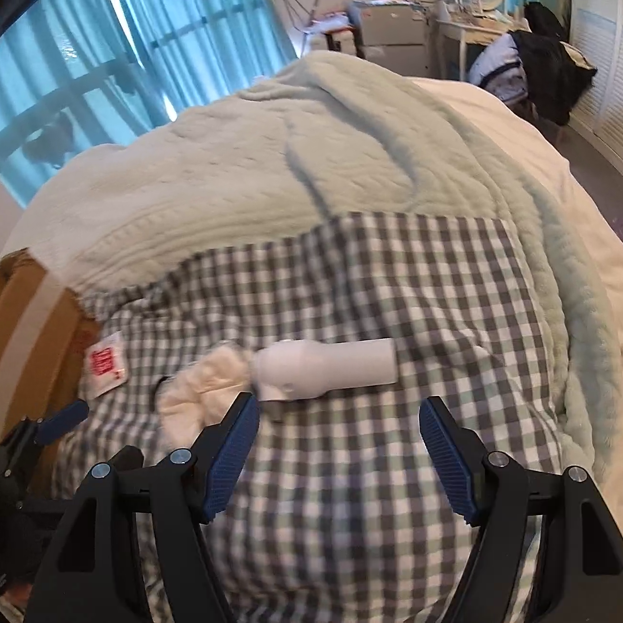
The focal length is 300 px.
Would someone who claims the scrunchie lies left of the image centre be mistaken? No
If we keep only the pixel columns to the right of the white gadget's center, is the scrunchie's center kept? No
